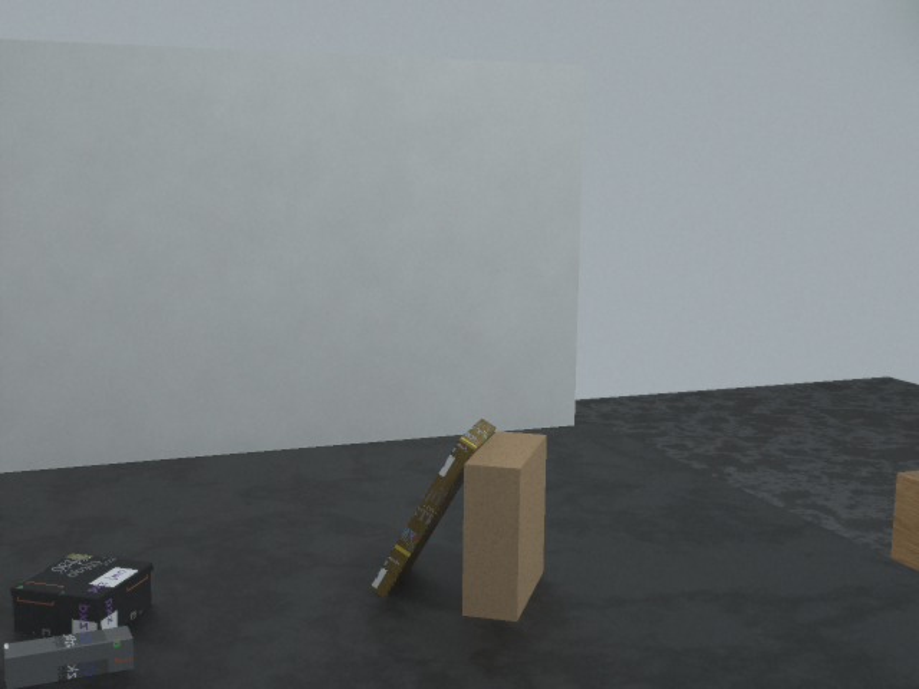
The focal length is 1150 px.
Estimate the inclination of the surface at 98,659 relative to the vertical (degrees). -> 0°
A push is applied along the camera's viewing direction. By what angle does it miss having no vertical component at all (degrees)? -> 9°
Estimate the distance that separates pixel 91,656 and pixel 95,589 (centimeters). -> 6.6cm
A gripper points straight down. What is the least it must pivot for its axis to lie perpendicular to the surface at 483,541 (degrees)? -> 90°
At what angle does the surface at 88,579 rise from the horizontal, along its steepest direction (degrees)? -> 0°
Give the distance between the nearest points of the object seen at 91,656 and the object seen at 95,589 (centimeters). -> 2.6cm
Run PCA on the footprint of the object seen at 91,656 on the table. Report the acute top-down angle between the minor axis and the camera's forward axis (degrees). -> 24°
